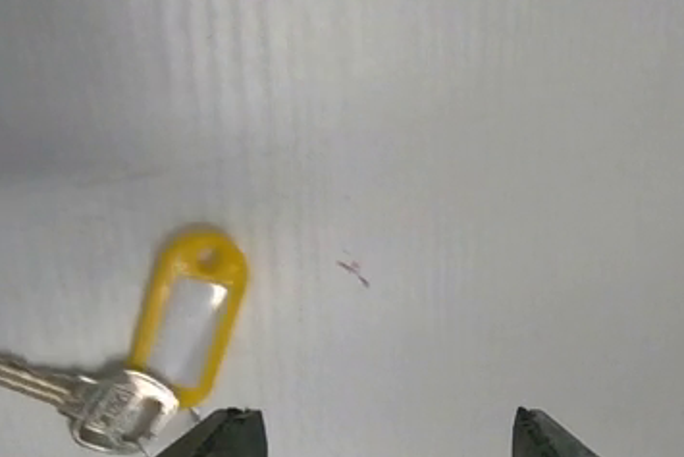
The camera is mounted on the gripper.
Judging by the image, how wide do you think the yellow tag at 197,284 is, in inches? 0.9
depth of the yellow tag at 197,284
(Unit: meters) 0.207
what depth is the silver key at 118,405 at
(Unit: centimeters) 21.3
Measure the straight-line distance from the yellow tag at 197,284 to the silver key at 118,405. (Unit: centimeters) 3.8
